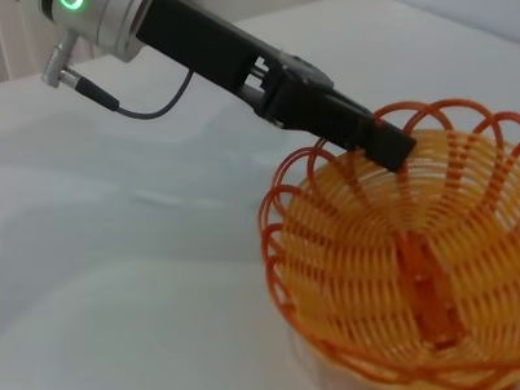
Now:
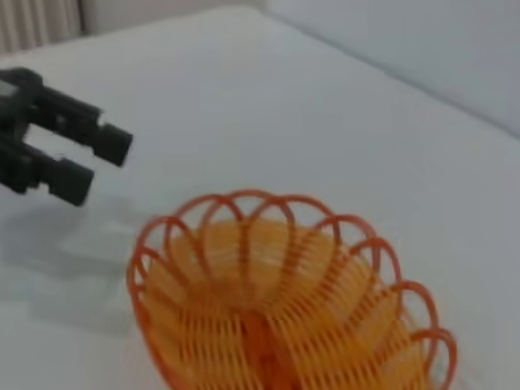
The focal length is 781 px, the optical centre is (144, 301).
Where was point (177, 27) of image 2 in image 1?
[298, 15]
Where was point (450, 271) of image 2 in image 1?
out of view
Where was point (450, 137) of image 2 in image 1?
out of view
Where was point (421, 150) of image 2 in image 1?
out of view
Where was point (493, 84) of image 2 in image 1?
out of view
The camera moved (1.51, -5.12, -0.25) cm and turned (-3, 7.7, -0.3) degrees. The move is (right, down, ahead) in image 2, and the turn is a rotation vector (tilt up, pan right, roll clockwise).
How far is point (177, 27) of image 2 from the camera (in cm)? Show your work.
Same point in image 1: (298, 15)
Lens distortion: small
Corrected for the turn = (298, 15) rotated by (3, -7.7, 0.3) degrees = (195, -26)
Shift in y = -26 - 27 = -53 px
Pixels from centre = -26 - 301 = -327 px
Depth = (focal length * move down - pixels from centre * move ahead) / shift = (781 * (-5.12) - (-327) * (-0.25)) / (-53) = (-3998.72 - 81.75) / (-53) = -4080.47 / (-53) = 77.0 cm
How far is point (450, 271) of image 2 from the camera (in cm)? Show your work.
Same point in image 1: out of view, so can't triangulate
Estimated depth ~ 42.7 cm
